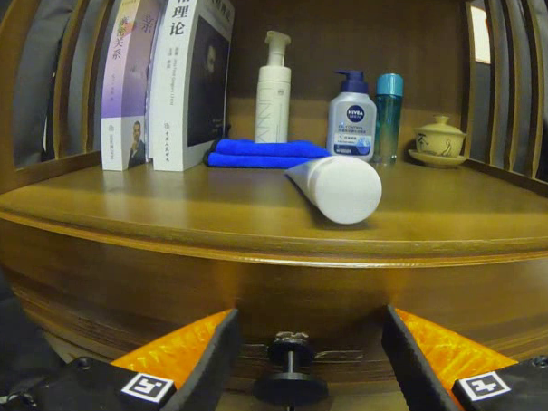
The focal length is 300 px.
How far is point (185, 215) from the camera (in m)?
0.159
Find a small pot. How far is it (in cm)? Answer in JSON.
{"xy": [440, 137], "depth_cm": 37.7}
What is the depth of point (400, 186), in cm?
26.5
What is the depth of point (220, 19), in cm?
30.7
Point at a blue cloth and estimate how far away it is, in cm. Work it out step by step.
Location: (239, 152)
Edges: (210, 152), (327, 155)
Apparent size = √((327 − 210)² + (155 − 152)²) = 117 px
True size ≈ 12.9 cm
Distance = focal length × true size ÷ apparent size = 300 × 12.9 ÷ 117 = 33.1 cm
